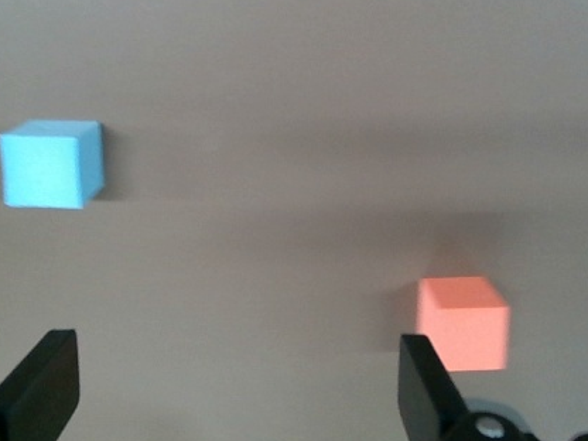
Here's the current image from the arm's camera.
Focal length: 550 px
Input: Give the straight-line distance between the orange block near x=462, y=322 and the tool tip.
[A] 14.6 in
[B] 1.6 in
[C] 7.0 in
[D] 3.3 in
Output: A
Input: Side offset from my fingertips to the blue block near x=50, y=164?
[A] 6.6 in left
[B] 6.6 in right
Output: A
Input: How far is it, along the gripper's heading, from the fingertips to the blue block near x=50, y=164?
[A] 19.5 in
[B] 35.4 in
[C] 10.8 in
[D] 5.9 in
Output: C
